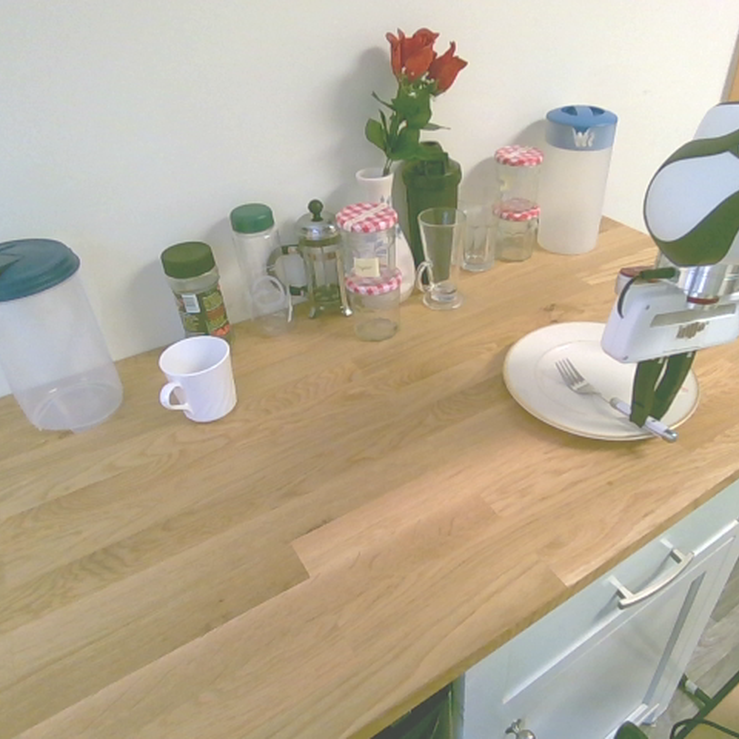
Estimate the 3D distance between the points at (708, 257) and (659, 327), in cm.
15.4
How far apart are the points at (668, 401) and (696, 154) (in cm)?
32.1
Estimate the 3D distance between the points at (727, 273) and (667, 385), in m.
0.155
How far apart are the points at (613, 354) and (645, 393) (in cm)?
10.1
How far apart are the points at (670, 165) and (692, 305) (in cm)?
18.3
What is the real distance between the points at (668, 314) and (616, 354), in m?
0.071
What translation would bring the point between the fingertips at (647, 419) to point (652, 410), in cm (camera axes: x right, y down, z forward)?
-0.3, -1.3, -2.5
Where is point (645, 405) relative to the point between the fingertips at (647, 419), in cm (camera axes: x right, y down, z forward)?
-1.1, -1.8, -2.6
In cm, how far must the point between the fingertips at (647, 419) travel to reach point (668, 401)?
3.4
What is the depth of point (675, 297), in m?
0.612
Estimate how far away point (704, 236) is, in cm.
46.3
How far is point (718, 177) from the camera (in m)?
0.445
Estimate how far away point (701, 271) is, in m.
0.593
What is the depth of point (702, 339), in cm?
66.7
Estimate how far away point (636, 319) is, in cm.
59.9
